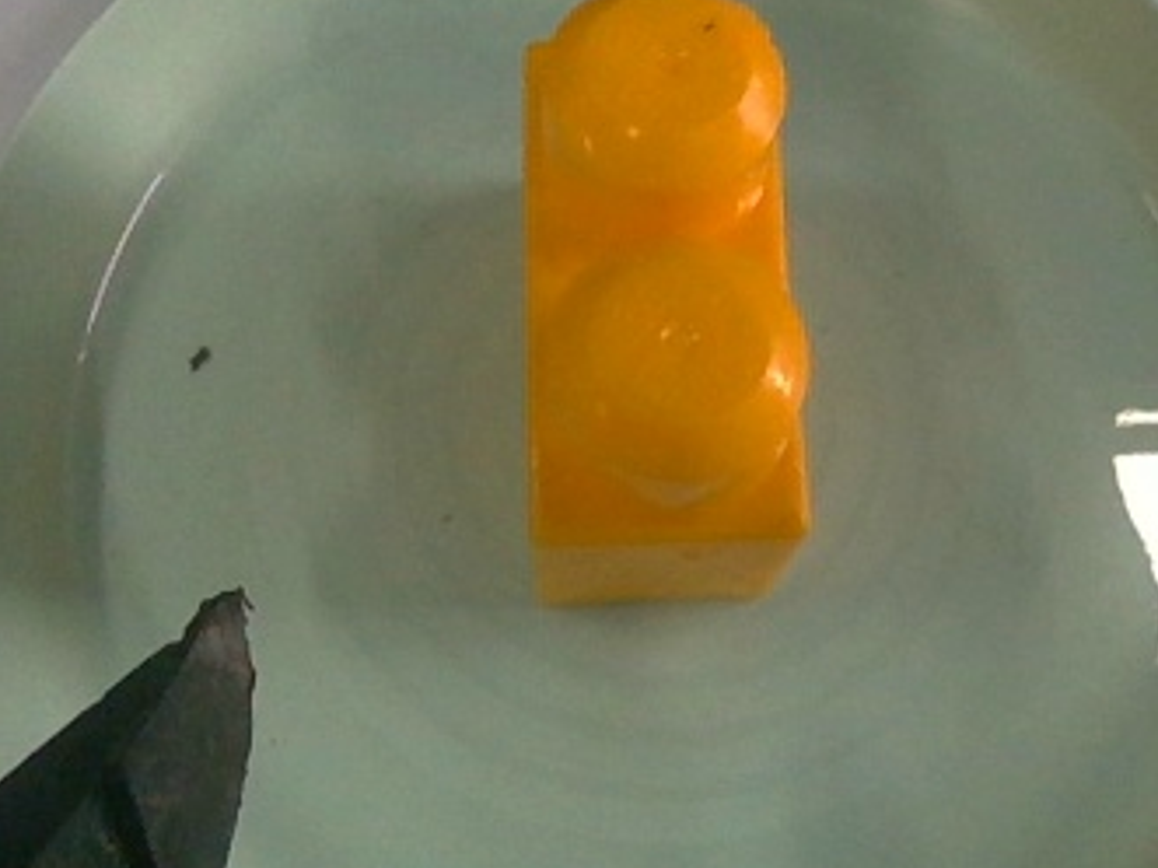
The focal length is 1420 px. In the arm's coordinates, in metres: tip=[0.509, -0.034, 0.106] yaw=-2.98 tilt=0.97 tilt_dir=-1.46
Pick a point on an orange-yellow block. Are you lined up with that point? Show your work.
Orange-yellow block: pixel (662, 295)
Going straight down, the gripper lands at: (721, 847)
Offset right in the picture ~ -0.010 m
Offset up in the picture ~ 0.047 m
Picture right, in the arm's axes = (cos(yaw), sin(yaw)) = (cos(-2.98), sin(-2.98)) = (-0.987, -0.161)
Picture up, in the arm's axes = (-sin(yaw), cos(yaw)) = (0.161, -0.987)
Move = offset right * picture right + offset up * picture up = -0.010 * (-0.987, -0.161) + 0.047 * (0.161, -0.987) = (0.017, -0.045) m
Goal = tip + move = (0.509, -0.034) + (0.017, -0.045) = (0.526, -0.079) m
Length of the move = sqrt(0.017**2 + (-0.045)**2) = 0.048 m
Lined up (within 0.02 m)? 0.048 >= 0.02, so no
